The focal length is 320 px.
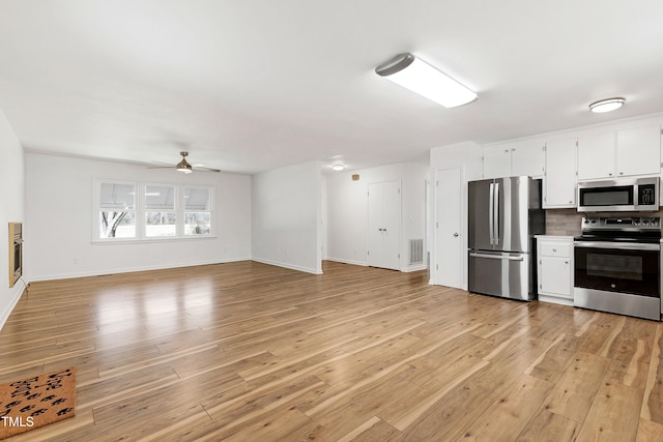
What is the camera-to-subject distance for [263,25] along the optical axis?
6.89 feet

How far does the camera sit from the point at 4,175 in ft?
12.6

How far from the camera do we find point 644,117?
3936 millimetres

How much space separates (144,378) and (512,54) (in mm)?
3799

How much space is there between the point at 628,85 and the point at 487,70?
1.51 m

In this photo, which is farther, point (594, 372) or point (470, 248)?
point (470, 248)

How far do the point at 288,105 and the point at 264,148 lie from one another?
7.72 feet

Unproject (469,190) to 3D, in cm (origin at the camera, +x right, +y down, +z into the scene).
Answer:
(225, -49, 519)

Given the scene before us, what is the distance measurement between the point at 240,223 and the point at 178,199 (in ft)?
5.90

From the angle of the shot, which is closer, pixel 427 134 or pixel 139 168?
pixel 427 134

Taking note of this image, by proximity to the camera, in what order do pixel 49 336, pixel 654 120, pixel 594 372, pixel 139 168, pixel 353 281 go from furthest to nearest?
pixel 139 168 → pixel 353 281 → pixel 654 120 → pixel 49 336 → pixel 594 372

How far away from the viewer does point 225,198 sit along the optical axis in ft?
29.4

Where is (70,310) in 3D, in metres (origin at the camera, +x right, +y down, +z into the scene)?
(-3.50, 1.20, 4.28)

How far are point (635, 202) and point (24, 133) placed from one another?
27.6 feet

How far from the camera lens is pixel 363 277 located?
6.54 metres

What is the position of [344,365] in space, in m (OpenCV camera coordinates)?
(0.11, 1.20, 2.64)

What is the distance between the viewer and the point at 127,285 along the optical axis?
5.89 metres

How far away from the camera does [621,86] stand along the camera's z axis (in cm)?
307

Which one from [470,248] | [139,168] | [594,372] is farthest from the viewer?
[139,168]

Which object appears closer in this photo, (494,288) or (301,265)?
(494,288)

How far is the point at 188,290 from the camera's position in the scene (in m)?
5.45

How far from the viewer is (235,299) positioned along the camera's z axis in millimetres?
4820

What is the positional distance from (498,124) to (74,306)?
250 inches
